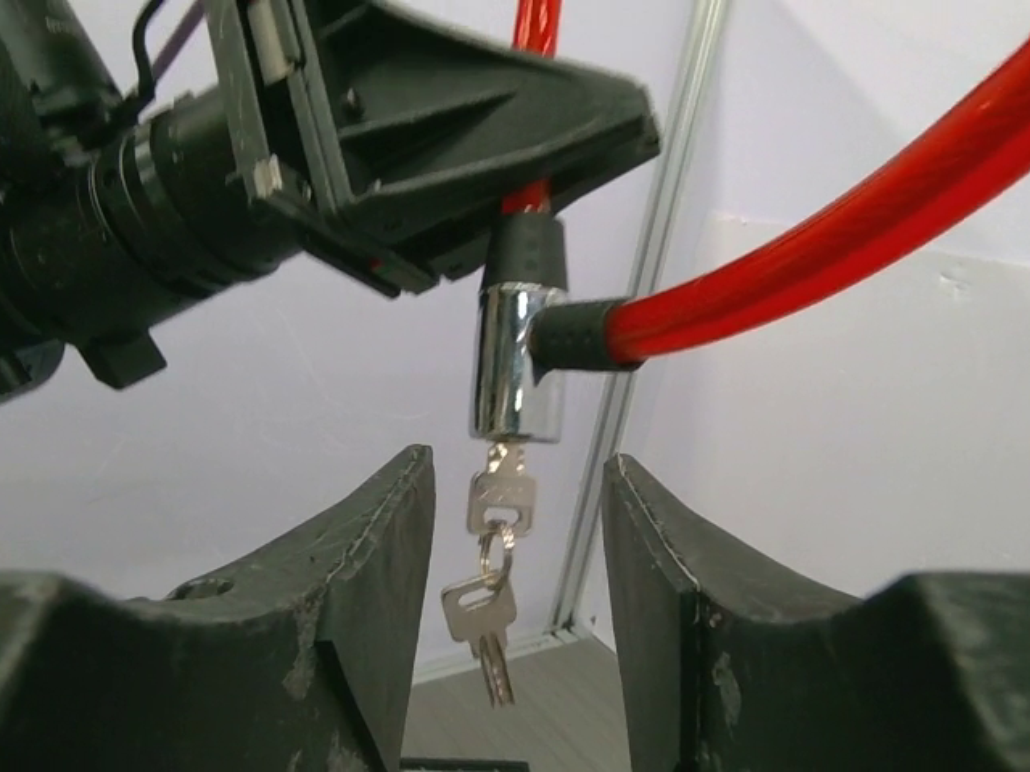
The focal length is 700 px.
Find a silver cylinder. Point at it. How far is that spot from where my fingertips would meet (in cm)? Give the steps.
Where the fingertips would meet: at (515, 467), depth: about 14.9 cm
Silver cylinder: at (519, 394), depth: about 17.1 cm
Forward = object depth - fingertip depth = 17.1 - 14.9 = 2.2 cm
Right of the fingertips: about 0.0 cm
Down from the fingertips: about -1.5 cm
Straight-line distance = sqrt(forward^2 + right^2 + down^2) = sqrt(2.2^2 + 0.0^2 + (-1.5)^2) = 2.7 cm
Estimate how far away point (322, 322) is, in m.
0.68
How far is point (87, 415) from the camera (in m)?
0.59
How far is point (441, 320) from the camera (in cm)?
76.5
